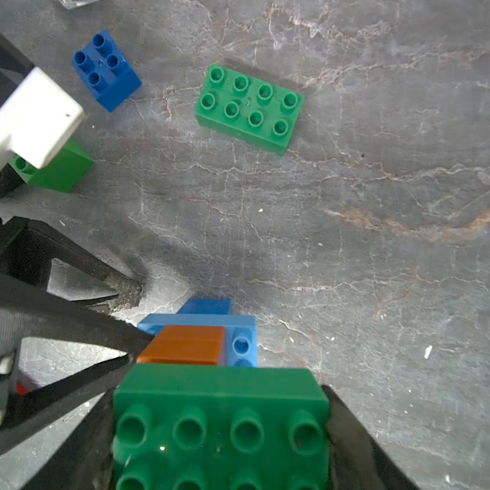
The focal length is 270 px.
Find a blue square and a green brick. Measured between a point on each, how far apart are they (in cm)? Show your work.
Blue square: pixel (106, 70), depth ≈ 18.4 cm
Green brick: pixel (59, 170), depth ≈ 18.5 cm
Difference across the image ≈ 7.0 cm
Depth difference = 18.5 − 18.4 = 0.1 cm
Distance = √(difference across the image² + depth difference²) = √(7.0² + 0.1²) = 7.0 cm
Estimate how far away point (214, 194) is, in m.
0.198
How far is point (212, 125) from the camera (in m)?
0.188
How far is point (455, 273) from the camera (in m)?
0.183
